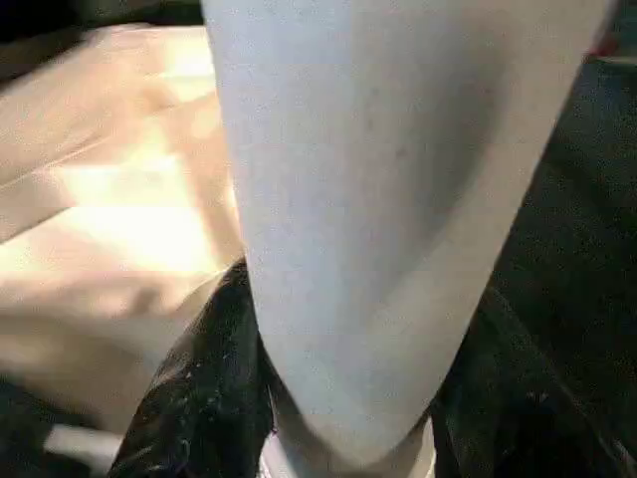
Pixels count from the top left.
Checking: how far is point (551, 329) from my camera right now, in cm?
22.0

